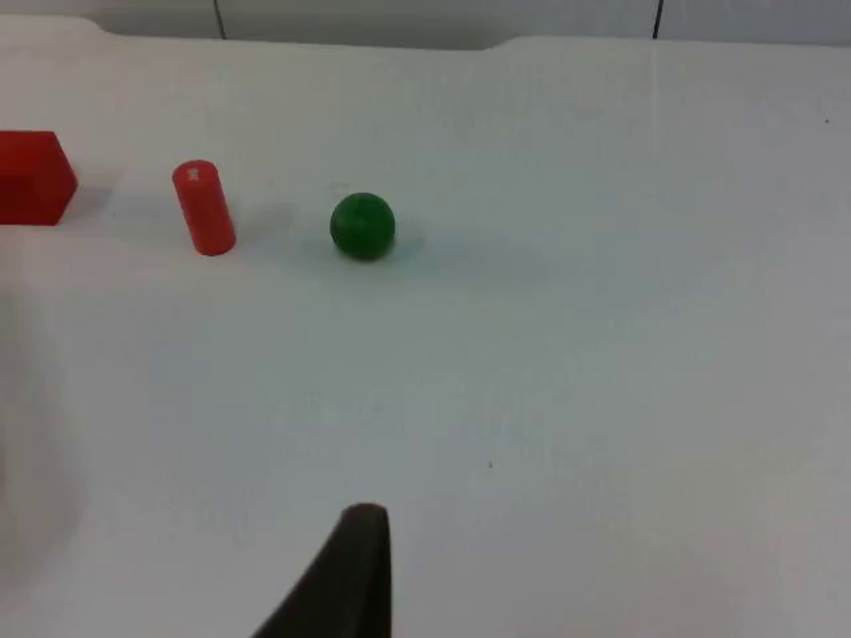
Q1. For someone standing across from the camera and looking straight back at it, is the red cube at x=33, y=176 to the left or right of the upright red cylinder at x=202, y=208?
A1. Right

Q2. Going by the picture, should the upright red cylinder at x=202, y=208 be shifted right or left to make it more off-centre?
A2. Left

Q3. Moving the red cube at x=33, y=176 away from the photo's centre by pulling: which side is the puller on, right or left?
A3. Left

